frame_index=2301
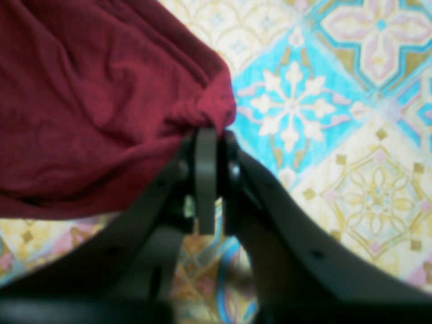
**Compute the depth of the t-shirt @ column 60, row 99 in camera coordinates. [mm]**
Around 165 mm

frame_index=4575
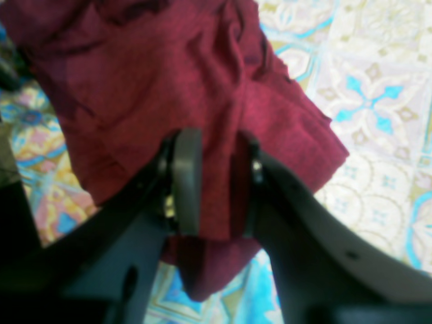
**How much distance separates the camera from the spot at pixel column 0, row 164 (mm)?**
Around 991 mm

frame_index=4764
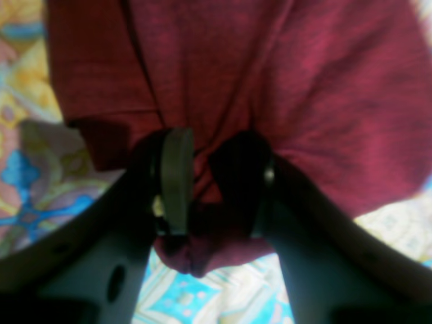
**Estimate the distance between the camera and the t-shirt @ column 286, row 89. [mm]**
Around 134 mm

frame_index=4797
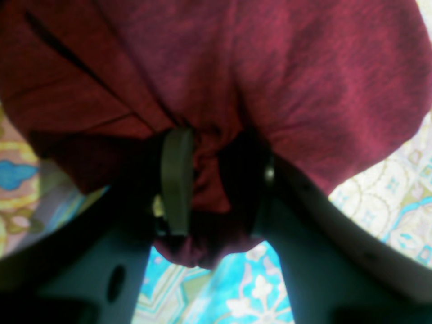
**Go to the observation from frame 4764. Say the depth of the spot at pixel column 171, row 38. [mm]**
Around 121 mm

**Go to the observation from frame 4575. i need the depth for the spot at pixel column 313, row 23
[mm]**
Around 223 mm

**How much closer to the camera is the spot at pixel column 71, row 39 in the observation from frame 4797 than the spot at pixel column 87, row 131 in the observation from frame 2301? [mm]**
69 mm

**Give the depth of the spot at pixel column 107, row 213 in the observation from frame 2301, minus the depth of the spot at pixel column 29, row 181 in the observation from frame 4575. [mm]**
-42 mm

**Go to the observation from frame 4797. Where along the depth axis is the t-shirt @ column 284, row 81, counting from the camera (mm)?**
Around 116 mm

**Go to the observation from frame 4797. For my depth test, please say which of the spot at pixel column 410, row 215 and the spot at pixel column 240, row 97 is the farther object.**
The spot at pixel column 410, row 215

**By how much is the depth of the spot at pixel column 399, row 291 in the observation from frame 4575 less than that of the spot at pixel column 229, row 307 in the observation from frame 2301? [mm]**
126 mm

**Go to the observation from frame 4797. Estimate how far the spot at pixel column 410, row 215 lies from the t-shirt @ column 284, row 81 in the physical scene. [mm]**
Around 148 mm

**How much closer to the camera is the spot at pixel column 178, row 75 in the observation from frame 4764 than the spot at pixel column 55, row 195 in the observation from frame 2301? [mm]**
38 mm

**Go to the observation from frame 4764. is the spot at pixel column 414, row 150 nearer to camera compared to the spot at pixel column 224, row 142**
No

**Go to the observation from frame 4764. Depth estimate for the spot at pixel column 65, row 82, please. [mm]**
Around 112 mm

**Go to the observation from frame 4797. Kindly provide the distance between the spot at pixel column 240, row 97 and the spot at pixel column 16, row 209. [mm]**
Around 115 mm

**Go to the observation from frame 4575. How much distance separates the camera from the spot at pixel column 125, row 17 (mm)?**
Around 214 mm

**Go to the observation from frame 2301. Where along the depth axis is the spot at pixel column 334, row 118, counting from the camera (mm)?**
Around 179 mm

